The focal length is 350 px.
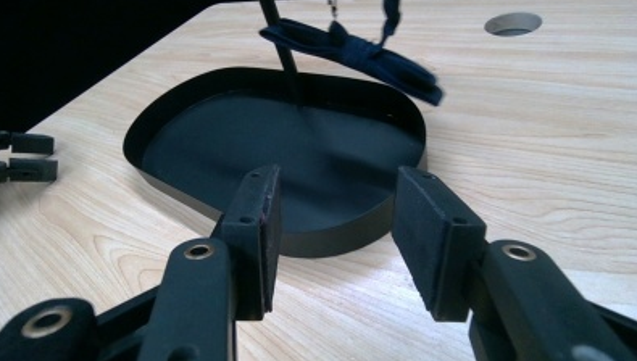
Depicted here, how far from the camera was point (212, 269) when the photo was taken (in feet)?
0.211

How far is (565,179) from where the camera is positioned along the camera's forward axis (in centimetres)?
21.5

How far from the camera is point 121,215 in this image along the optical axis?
300 mm

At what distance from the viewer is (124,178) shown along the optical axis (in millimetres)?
340

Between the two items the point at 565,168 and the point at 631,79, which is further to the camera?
the point at 631,79

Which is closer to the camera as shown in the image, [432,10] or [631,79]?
[631,79]

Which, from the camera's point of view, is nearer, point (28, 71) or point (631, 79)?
point (631, 79)

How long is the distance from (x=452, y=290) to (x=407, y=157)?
188mm

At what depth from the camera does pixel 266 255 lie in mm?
77

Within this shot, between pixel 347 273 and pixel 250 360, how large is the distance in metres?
0.072

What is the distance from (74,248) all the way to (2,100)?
20.16 inches

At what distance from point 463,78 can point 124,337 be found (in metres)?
0.318

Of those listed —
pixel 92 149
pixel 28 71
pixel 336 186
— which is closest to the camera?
pixel 336 186

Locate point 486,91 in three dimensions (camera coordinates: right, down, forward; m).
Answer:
(0.137, -0.073, 0.291)

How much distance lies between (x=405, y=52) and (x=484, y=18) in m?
0.092

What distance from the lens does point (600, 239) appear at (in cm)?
18.5

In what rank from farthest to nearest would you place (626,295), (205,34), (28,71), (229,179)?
(28,71)
(205,34)
(229,179)
(626,295)

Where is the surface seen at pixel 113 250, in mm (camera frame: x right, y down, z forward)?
(-163, 56, 272)

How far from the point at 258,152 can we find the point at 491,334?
261mm

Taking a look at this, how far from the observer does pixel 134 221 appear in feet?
0.952

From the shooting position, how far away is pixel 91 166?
37.2cm

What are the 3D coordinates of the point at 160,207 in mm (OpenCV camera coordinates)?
(-135, 23, 295)

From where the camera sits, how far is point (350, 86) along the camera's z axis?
0.300 m
